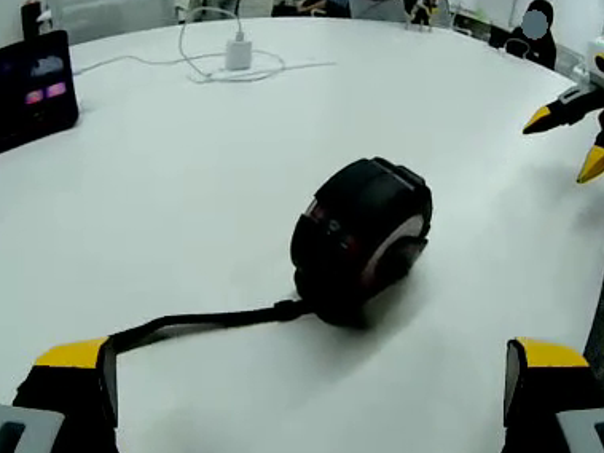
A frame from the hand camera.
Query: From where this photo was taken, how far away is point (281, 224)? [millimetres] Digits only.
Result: 267
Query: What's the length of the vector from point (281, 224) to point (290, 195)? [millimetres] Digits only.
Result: 39
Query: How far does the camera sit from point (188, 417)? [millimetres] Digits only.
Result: 147
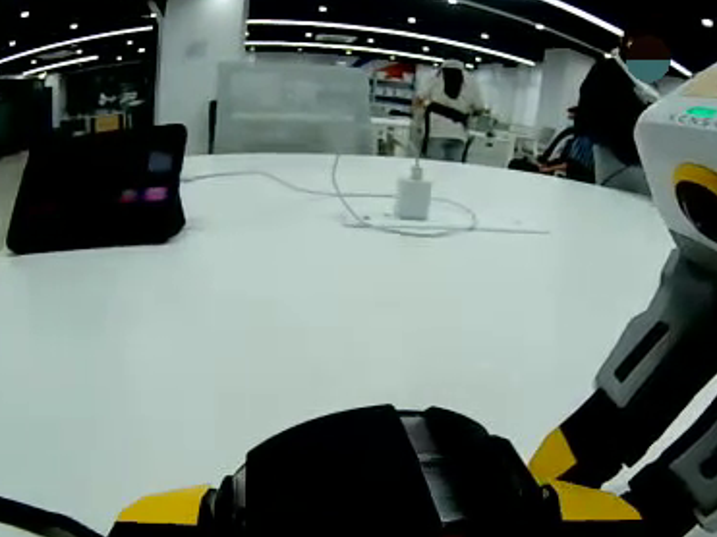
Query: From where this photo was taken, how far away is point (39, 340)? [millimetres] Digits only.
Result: 231
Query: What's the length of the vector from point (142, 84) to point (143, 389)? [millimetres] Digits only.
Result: 5444
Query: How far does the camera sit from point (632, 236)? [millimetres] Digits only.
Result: 636
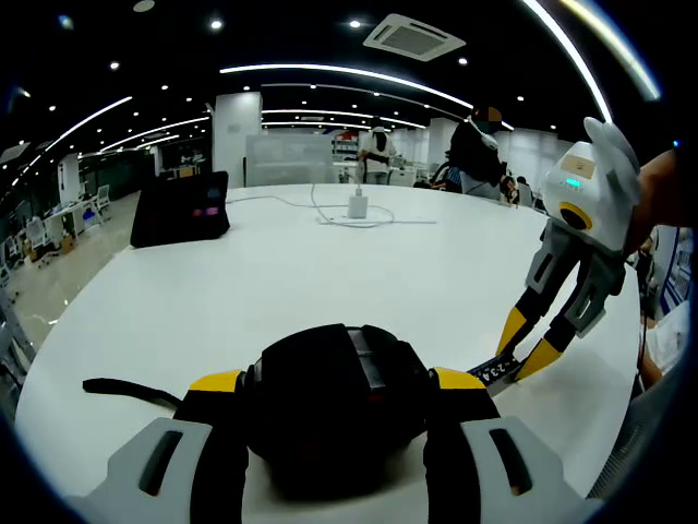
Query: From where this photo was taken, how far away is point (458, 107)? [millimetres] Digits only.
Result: 4097
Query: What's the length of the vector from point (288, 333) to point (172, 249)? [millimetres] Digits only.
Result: 321
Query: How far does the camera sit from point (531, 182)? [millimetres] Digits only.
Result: 3943
